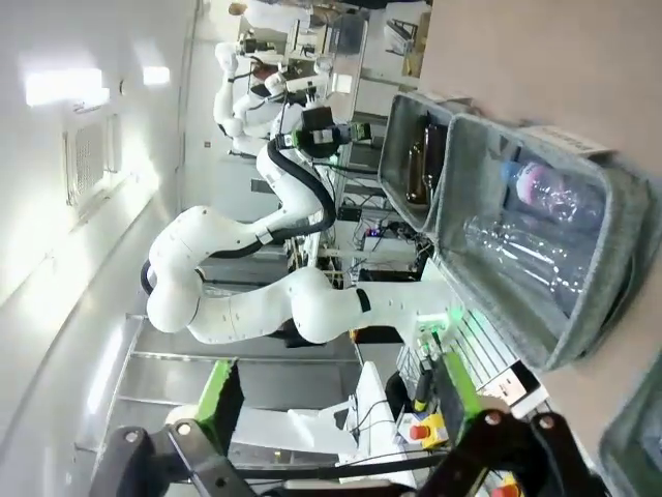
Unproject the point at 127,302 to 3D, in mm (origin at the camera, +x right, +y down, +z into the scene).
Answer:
(-2289, 494, 3737)

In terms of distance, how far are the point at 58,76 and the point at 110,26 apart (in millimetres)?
923

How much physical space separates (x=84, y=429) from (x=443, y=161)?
345.3 cm

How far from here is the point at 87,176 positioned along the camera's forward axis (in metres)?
2.577

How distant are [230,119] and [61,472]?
2.934 metres

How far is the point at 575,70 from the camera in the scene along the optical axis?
1.172 feet

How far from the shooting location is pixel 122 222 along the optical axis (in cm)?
344.3

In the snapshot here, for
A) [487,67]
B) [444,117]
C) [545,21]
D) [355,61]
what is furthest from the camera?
[355,61]

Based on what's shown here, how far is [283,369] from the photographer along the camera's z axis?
3985 millimetres

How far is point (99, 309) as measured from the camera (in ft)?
10.107

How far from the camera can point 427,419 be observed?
863 mm

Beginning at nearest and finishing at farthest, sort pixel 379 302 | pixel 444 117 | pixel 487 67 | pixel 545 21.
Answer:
pixel 545 21 < pixel 487 67 < pixel 444 117 < pixel 379 302

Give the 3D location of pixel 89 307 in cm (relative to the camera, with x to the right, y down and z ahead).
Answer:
(-220.2, 43.8, 287.6)

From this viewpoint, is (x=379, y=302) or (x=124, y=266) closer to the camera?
(x=379, y=302)

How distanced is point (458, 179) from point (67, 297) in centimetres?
302.8

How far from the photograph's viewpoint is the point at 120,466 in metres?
0.076

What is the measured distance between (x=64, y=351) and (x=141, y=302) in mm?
1584

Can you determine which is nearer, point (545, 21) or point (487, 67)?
point (545, 21)

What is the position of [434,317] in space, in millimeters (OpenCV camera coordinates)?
(254, 145, 890)

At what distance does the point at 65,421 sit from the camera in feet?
7.397

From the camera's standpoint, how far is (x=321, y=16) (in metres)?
4.040

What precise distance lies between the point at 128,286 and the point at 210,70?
3218 millimetres
